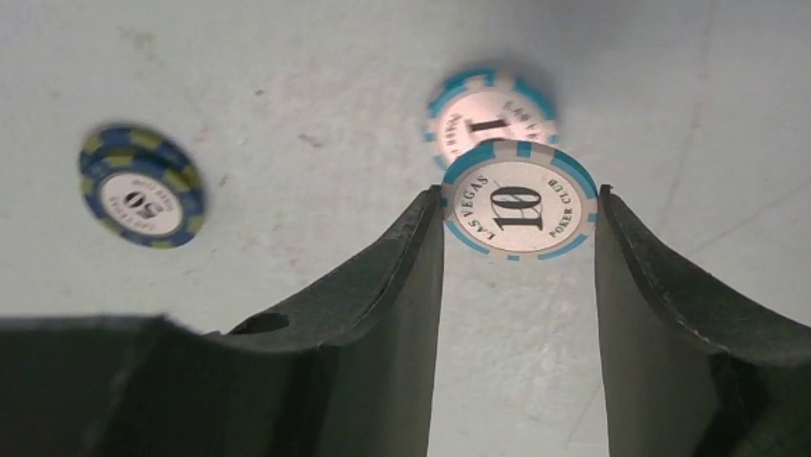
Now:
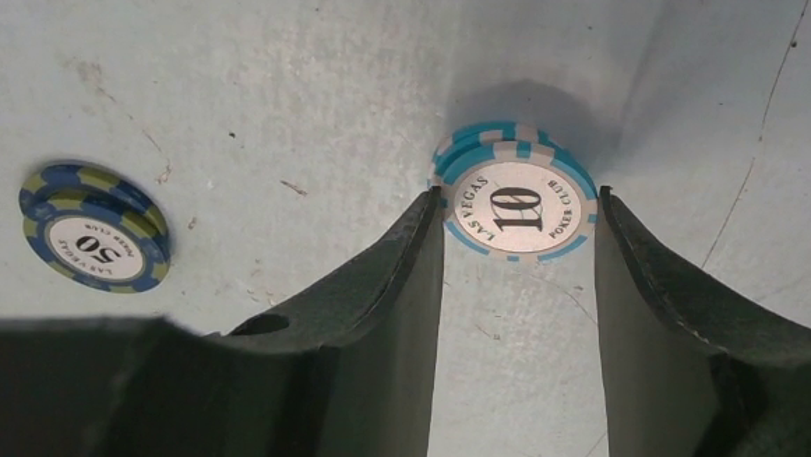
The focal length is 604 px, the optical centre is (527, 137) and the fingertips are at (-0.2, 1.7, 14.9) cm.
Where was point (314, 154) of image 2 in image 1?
[328, 108]
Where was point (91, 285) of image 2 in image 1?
[135, 242]
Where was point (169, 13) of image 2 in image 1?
out of view
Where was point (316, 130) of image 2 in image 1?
[329, 86]
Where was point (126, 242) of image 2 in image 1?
[167, 196]
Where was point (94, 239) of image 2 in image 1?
[140, 195]
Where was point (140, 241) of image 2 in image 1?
[179, 195]
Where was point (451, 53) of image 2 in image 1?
[440, 10]
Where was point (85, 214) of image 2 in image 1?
[134, 170]
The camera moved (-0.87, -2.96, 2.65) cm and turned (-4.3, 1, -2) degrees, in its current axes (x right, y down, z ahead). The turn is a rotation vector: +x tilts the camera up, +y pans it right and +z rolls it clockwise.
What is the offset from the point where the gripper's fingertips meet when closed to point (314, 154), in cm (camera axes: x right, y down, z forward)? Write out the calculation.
Match in image 1: (328, 108)
Lens distortion: small
Without the rotation = (328, 108) rotated by (4.3, -1, 2) degrees = (317, 55)
Shift in y = 55 - 154 = -99 px
Pixels from centre = 55 - 137 = -82 px
Depth = (focal length * move down - pixels from centre * move ahead) / shift = (604 * (-2.96) - (-82) * 2.65) / (-99) = (-1787.84 - (-217.3)) / (-99) = -1570.54 / (-99) = 15.9 cm
Right of the camera = (x - centre x) * depth / focal length = (314 - 527) * 15.9 / 604 = -5.6 cm
Down from the camera = (y - centre y) * depth / focal length = (154 - 137) * 15.9 / 604 = 0.4 cm
Offset = (right, down, depth) - fingertips = (-5.6, 0.4, 15.9) - (-0.2, 1.7, 14.9) = (-5.4, -1.3, 1.0) cm
Between the fingers? no
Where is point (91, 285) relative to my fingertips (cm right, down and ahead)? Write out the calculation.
Match in image 1: (135, 242)
Lens distortion: small
Without the rotation = (135, 242) rotated by (4.3, -1, 2) degrees = (121, 183)
Shift in y = 183 - 285 = -102 px
Pixels from centre = 183 - 137 = 46 px
Depth = (focal length * move down - pixels from centre * move ahead) / shift = (604 * (-2.96) - 46 * 2.65) / (-102) = (-1787.84 - 121.9) / (-102) = -1909.74 / (-102) = 18.7 cm
Right of the camera ~ -13.7 cm
Down from the camera ~ 4.7 cm
Offset = (right, down, depth) - fingertips = (-13.7, 4.7, 18.7) - (-0.2, 1.7, 14.9) = (-13.5, 3.0, 3.8) cm
Between the fingers? no
